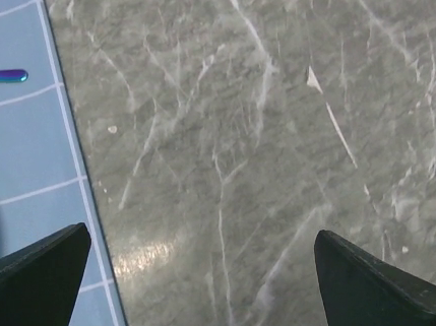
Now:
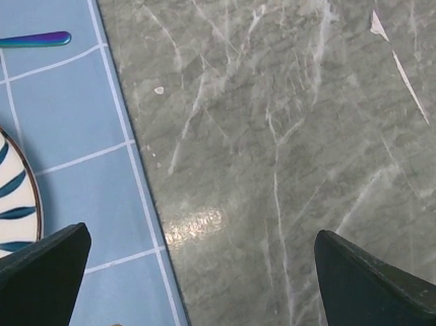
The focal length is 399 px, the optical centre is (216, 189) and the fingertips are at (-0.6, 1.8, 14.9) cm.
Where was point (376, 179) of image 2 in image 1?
[311, 216]
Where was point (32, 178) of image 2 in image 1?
out of view
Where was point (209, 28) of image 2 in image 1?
[162, 74]
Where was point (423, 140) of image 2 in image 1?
[352, 182]
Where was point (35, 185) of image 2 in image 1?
out of view
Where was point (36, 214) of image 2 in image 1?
out of view
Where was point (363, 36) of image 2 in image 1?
[300, 87]
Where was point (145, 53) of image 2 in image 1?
[100, 94]
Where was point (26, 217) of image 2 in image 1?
out of view
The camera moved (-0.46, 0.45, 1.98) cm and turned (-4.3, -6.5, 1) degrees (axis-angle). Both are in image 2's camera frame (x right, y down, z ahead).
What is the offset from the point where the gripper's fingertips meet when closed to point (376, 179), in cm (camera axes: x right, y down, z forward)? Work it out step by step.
In image 1: (311, 216)
Lens distortion: small
Without the rotation = (311, 216) rotated by (4.3, 6.5, -1) degrees = (360, 184)
Disparity in x = 360 - 376 = -16 px
Pixels from centre = 360 - 216 = 144 px
Depth = (focal length * move right - pixels from centre * move ahead) / disparity = (399 * (-0.46) - 144 * 1.98) / (-16) = (-183.54 - 285.12) / (-16) = -468.66 / (-16) = 29.3 cm
Right of the camera = (x - centre x) * depth / focal length = (376 - 216) * 29.3 / 399 = 11.7 cm
Down from the camera = (y - centre y) * depth / focal length = (179 - 189) * 29.3 / 399 = -0.7 cm
Offset = (right, down, depth) - fingertips = (11.7, -0.7, 29.3) - (-0.6, 1.8, 14.9) = (12.3, -2.5, 14.4) cm
Between the fingers? no
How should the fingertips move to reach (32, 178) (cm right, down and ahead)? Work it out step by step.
In image 1: out of view, so can't triangulate
Depth by eye ≈ 28.3 cm
Right of the camera ≈ -13.2 cm
Down from the camera ≈ -0.8 cm
Offset = (right, down, depth) - fingertips = (-13.2, -0.8, 28.3) - (-0.6, 1.8, 14.9) = (-12.6, -2.6, 13.4) cm
Between the fingers? no
